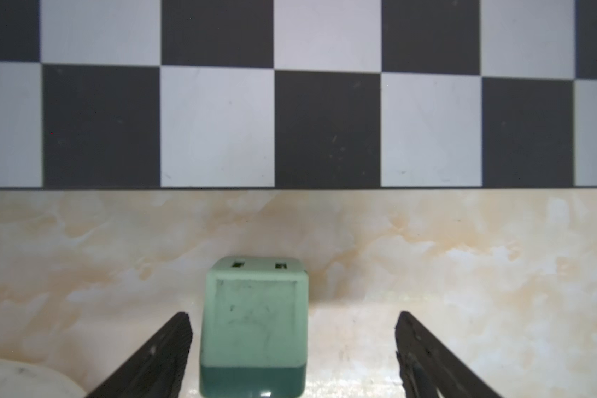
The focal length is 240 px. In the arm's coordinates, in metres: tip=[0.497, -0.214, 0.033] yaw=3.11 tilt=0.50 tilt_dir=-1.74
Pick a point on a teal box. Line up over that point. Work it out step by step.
Teal box: pixel (253, 333)
Spot straight below the gripper: (295, 327)
Gap right in the picture ≈ -0.016 m
Gap up in the picture ≈ 0.001 m
Picture right, in the arm's axes = (cos(yaw), sin(yaw)) = (cos(3.11), sin(3.11)) = (-1.000, 0.032)
Picture up, in the arm's axes = (-sin(yaw), cos(yaw)) = (-0.032, -1.000)
Move = gap right × picture right + gap up × picture up = -0.016 × (-1.000, 0.032) + 0.001 × (-0.032, -1.000) = (0.016, -0.002) m
Target = tip + move = (0.497, -0.214) + (0.016, -0.002) = (0.513, -0.216) m
Length of the move = √(0.016² + (-0.002)²) = 0.016 m
Already lined up (within 0.02 m)? 0.016 < 0.02, so yes
